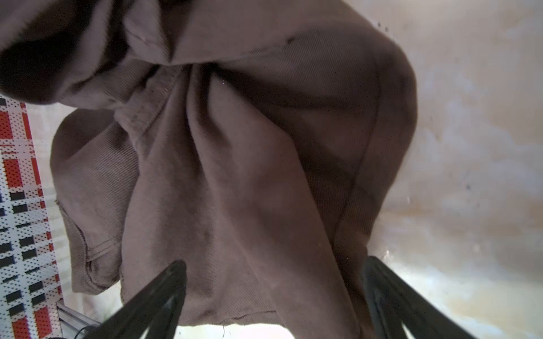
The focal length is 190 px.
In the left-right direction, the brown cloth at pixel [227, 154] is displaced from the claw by 3.1 centimeters left.
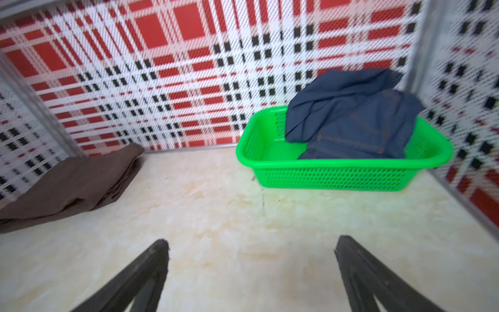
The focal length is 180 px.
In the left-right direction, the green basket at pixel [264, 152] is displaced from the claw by 3.5 centimeters right.
